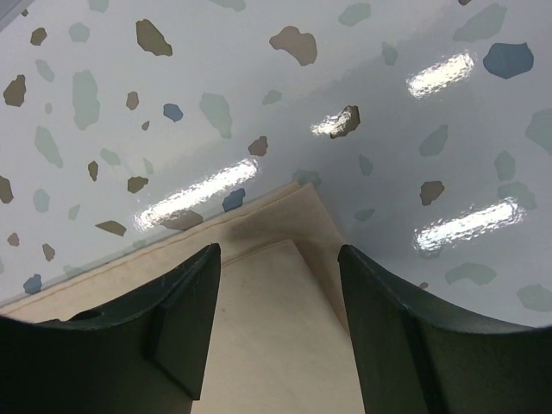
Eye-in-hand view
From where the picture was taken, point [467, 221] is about 14.0 cm away.
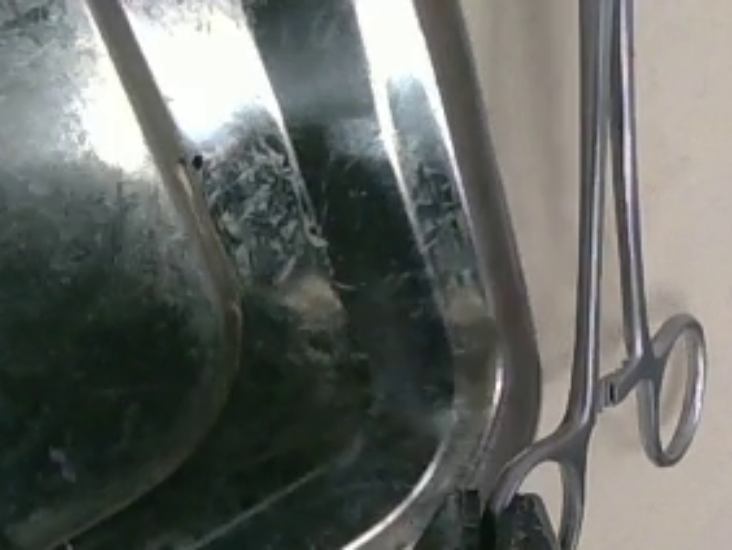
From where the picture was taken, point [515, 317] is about 15.8 cm away.
